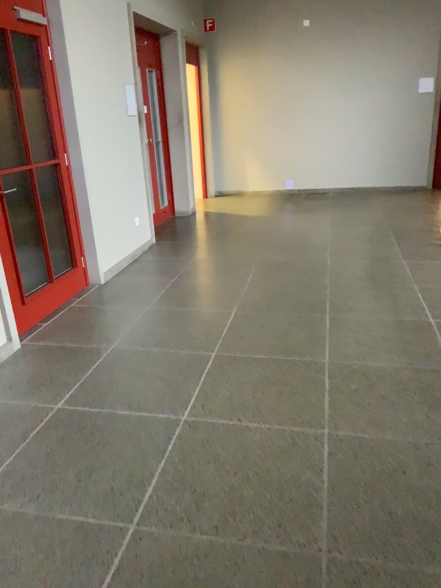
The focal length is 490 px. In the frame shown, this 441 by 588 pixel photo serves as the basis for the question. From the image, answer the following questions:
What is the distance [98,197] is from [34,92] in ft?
3.41

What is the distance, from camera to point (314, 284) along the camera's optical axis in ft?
13.4

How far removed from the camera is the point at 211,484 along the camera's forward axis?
6.45 ft

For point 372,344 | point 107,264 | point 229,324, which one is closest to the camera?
point 372,344

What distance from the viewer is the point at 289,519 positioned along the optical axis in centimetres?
178

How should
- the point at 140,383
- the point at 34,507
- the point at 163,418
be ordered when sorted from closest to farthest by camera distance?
the point at 34,507, the point at 163,418, the point at 140,383

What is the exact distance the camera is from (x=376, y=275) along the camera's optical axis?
14.0 ft

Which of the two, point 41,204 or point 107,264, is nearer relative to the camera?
point 41,204

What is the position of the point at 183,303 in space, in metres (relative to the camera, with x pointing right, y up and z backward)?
(-0.28, -0.12, -3.84)

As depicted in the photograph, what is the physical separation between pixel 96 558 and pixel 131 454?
53 centimetres

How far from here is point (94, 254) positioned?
4.27 metres

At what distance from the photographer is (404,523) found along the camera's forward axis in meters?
1.74

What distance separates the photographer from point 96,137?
4266 millimetres

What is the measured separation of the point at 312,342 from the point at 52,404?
159 centimetres

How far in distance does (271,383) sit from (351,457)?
68cm

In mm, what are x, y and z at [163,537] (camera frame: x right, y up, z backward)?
(-201, -890, -1732)

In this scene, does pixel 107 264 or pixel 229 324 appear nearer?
pixel 229 324

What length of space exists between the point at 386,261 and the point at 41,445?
3.50 meters

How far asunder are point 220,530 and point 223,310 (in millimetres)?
2046

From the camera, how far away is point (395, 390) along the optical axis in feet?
8.39

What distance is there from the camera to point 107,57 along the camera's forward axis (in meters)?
4.45

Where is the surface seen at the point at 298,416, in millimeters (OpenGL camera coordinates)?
(388, -628, -2383)

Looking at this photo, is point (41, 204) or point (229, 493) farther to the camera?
point (41, 204)
